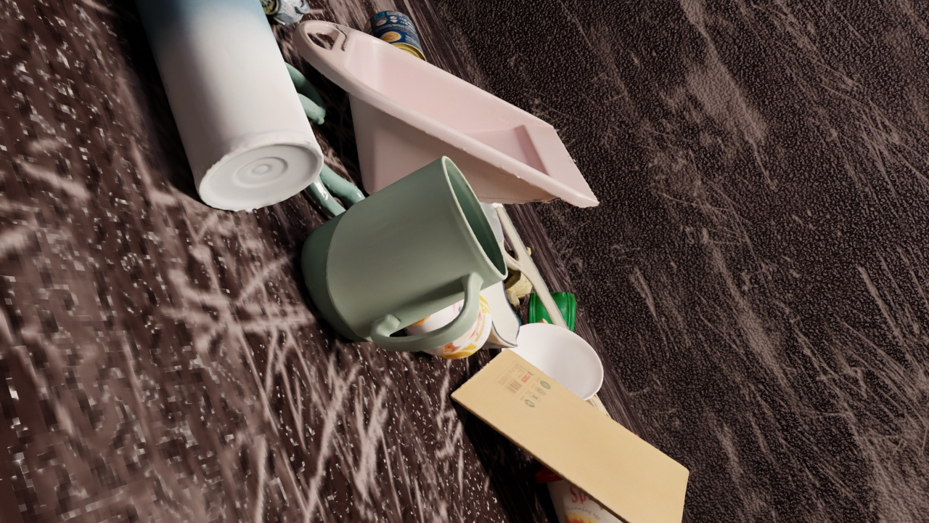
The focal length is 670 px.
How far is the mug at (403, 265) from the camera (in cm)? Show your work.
Edges: (322, 315), (490, 224)
Real size: about 11.6 cm
Apparent size = sqrt((490 - 322)^2 + (315 - 224)^2) = 191 px
Depth = focal length * real size / apparent size = 670 * 11.6 / 191 = 40.7 cm
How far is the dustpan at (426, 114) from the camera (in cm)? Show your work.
Edges: (297, 48), (598, 201)
Real size: about 31.7 cm
Apparent size = sqrt((598 - 297)^2 + (201 - 48)^2) = 338 px
Depth = focal length * real size / apparent size = 670 * 31.7 / 338 = 62.8 cm
